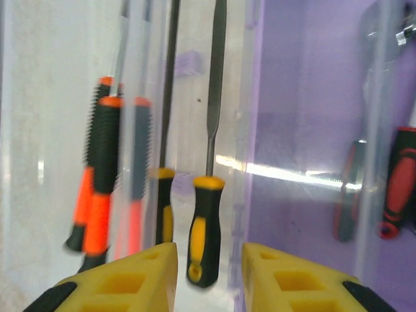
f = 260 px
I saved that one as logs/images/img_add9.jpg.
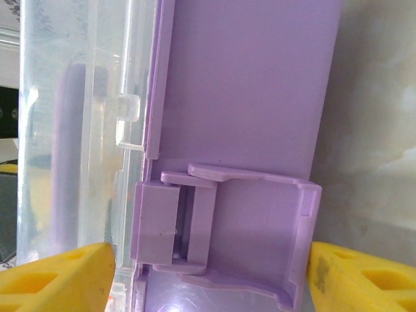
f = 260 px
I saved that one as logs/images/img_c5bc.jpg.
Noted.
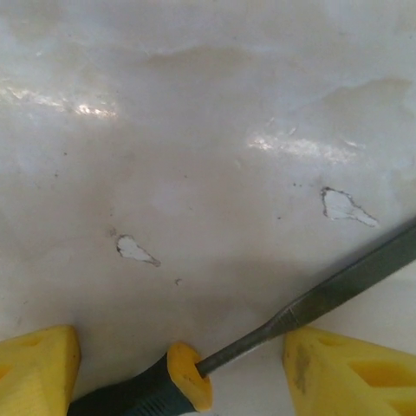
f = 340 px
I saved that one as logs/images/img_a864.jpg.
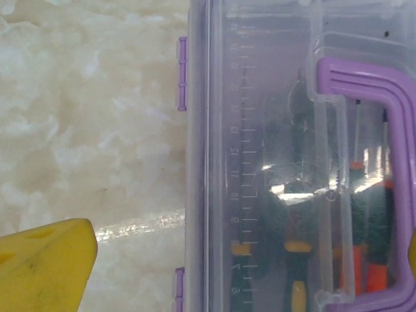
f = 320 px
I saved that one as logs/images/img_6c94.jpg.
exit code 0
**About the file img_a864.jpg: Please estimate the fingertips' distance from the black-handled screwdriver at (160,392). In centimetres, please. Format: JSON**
{"answer_cm": 1.6}

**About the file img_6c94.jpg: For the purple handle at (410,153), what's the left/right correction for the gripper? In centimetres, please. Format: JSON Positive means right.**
{"right_cm": 7.5}

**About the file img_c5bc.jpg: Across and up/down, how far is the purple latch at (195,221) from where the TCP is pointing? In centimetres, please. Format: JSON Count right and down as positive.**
{"right_cm": -0.5, "down_cm": -1.7}

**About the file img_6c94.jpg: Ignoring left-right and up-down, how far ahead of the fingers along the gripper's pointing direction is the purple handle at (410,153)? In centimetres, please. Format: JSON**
{"answer_cm": 6.0}

